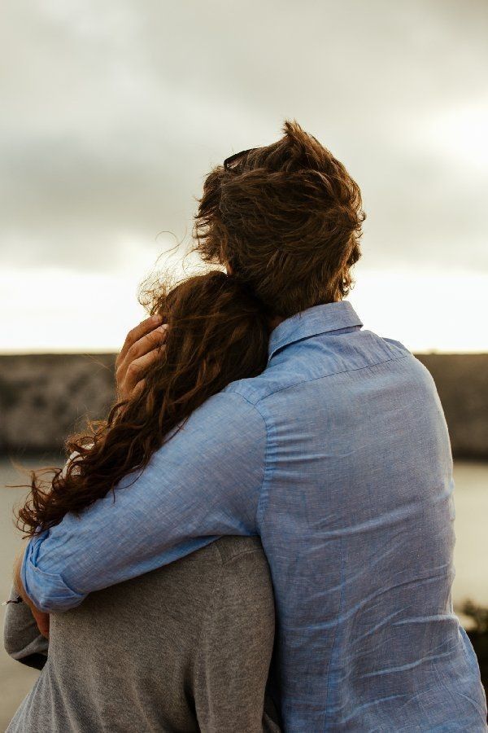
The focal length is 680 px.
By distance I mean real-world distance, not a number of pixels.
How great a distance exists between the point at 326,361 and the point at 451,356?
4.74 m

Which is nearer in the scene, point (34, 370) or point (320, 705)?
point (320, 705)

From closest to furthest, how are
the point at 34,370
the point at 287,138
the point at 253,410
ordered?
1. the point at 253,410
2. the point at 287,138
3. the point at 34,370

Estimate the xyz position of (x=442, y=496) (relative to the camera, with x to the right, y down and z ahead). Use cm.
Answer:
(33, 21, 112)

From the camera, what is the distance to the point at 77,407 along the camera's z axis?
6.22 m

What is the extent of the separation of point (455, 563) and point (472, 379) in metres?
2.25

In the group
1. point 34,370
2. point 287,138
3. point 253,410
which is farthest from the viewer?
point 34,370

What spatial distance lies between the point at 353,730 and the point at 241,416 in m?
0.54

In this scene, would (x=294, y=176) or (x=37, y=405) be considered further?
(x=37, y=405)

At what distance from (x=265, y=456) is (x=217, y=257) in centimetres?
43

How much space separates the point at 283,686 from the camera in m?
1.07

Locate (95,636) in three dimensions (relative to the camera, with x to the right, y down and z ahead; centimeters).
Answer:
(-24, 44, 109)

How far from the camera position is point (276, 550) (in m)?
0.98

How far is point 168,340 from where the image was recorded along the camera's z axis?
1.12 meters

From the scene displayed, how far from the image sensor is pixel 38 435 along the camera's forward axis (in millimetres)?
6754

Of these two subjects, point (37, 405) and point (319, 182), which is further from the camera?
point (37, 405)

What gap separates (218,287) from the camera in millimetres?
1147

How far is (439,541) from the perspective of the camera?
1.10m

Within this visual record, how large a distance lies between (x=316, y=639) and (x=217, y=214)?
715 mm

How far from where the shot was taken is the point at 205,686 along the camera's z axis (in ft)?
3.35

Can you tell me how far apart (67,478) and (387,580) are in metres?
0.52

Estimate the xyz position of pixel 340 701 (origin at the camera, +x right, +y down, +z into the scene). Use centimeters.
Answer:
(15, 51, 103)

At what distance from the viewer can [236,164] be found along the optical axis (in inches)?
46.4
